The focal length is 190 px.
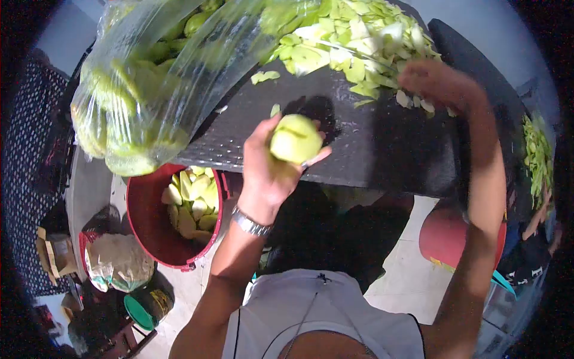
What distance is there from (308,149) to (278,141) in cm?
4.2

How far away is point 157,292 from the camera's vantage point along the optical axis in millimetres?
869

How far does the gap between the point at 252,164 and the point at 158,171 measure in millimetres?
737

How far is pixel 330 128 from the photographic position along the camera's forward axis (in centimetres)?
32.8

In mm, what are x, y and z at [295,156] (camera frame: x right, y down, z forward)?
(12, -29, 249)

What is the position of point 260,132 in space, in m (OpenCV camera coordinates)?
(-0.036, -0.064, 0.252)

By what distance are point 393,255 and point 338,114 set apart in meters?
1.039

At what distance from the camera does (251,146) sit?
0.250m

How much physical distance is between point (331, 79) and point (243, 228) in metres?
0.329

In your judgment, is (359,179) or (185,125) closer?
(185,125)

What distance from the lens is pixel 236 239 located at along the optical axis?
10.98 inches

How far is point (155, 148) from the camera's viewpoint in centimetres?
22.8

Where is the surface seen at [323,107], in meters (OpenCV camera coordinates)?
(0.072, -0.135, 0.332)

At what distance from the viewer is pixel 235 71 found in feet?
0.963

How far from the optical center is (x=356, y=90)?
12.87 inches

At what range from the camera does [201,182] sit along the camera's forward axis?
758mm

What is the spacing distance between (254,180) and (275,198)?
0.127 feet

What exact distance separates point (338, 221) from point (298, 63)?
0.361 m

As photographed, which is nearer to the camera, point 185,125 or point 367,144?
point 185,125

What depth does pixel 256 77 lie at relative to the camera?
34.0 cm
